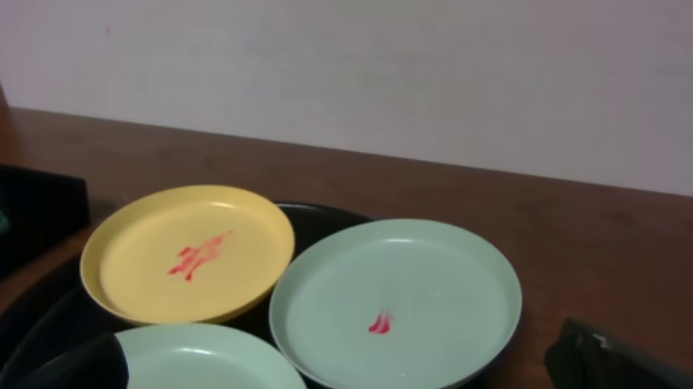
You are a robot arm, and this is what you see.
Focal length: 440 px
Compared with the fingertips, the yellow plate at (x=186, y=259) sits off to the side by 0.129 m left.
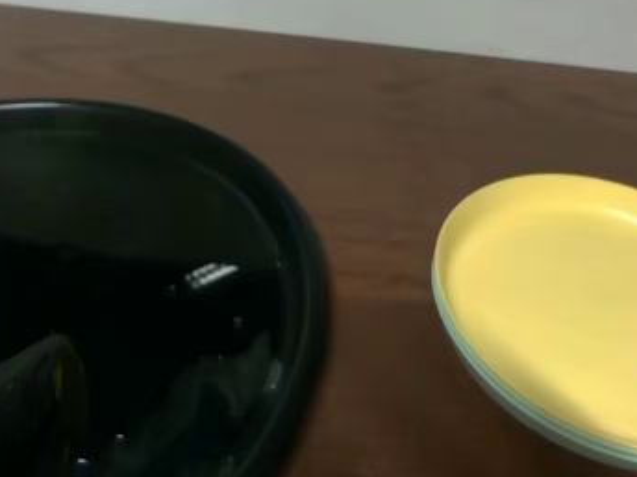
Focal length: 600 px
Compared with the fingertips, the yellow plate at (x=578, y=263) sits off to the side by 0.126 m right.
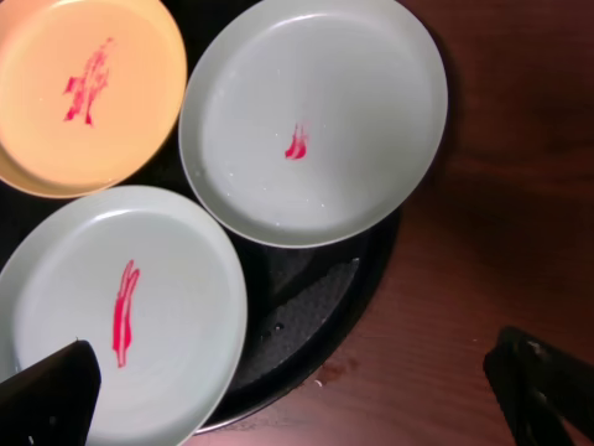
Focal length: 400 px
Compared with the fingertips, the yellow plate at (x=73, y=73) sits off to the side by 0.172 m left.
